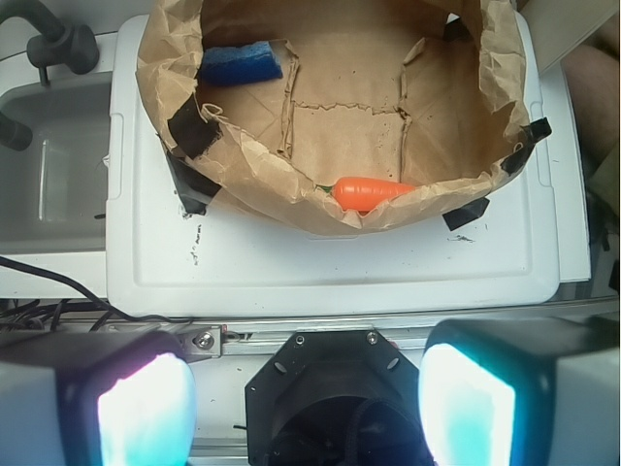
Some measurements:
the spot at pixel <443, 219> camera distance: 28 cm.
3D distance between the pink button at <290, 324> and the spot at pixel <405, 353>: Pink button not visible.
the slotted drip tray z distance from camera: Can't see any slotted drip tray.
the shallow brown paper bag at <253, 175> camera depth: 17 cm.
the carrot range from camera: 26 cm.
